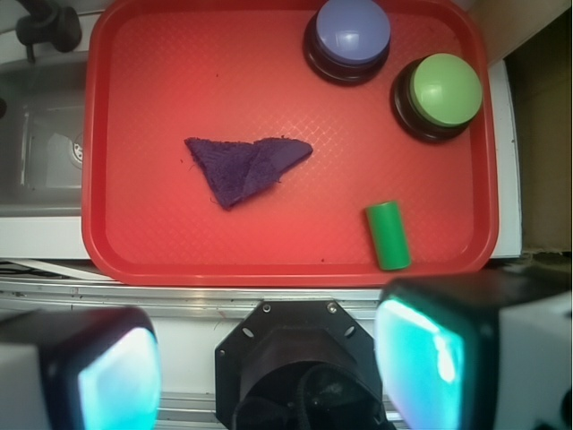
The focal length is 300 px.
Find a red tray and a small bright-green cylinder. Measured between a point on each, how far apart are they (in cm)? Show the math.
Red tray: pixel (180, 81), depth ~ 29.3 cm
Small bright-green cylinder: pixel (387, 235), depth ~ 26.7 cm
Difference in the image plane ~ 25.0 cm
Depth difference = 29.3 - 26.7 = 2.6 cm
Straight-line distance = sqrt(difference in the image plane**2 + depth difference**2) = sqrt(25.0**2 + 2.6**2) = 25.1 cm
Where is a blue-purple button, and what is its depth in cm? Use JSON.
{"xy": [354, 30], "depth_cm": 26.2}
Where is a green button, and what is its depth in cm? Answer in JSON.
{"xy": [445, 90], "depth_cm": 25.8}
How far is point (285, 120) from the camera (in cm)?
29.3
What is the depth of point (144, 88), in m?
0.292
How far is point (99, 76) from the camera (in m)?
0.286
